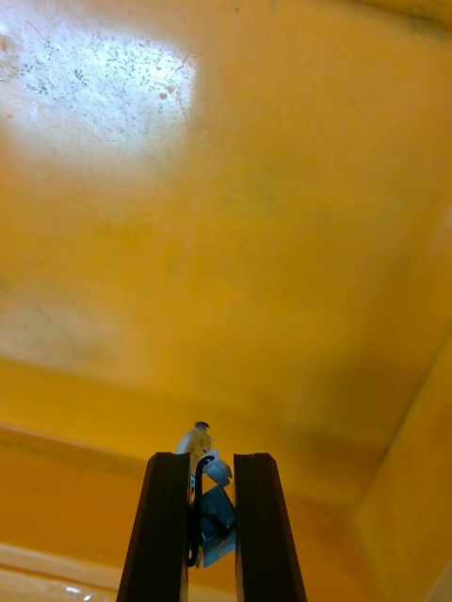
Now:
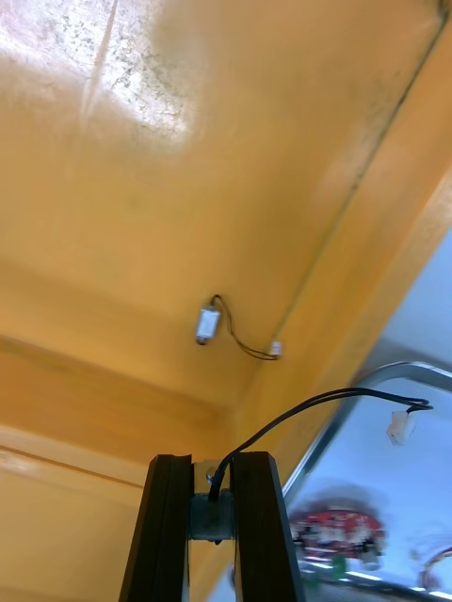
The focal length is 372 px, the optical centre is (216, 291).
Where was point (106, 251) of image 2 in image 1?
[214, 365]
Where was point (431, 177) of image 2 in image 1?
out of view
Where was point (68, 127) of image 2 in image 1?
[171, 250]
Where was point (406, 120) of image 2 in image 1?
out of view
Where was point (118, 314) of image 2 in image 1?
[226, 424]
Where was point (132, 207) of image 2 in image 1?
[239, 320]
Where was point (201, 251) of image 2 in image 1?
[313, 355]
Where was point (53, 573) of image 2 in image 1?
out of view
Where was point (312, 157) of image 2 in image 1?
[431, 250]
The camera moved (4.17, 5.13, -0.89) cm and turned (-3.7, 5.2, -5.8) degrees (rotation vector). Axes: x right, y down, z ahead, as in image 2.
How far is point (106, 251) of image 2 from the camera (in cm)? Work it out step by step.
Same point in image 1: (214, 365)
Lens distortion: small
Corrected for the turn = (214, 365) rotated by (3.7, -5.2, 5.8) degrees = (174, 338)
Parallax in y = 338 - 251 = 87 px
Pixels from centre = 338 - 291 = 47 px
Depth = (focal length * move down - pixels from centre * move ahead) / parallax = (372 * 5.13 - 47 * (-0.89)) / 87 = (1908.36 - (-41.83)) / 87 = 1950.19 / 87 = 22.4 cm
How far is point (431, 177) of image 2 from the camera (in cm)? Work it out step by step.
Same point in image 1: out of view, so can't triangulate
Estimated depth ≈ 15.3 cm
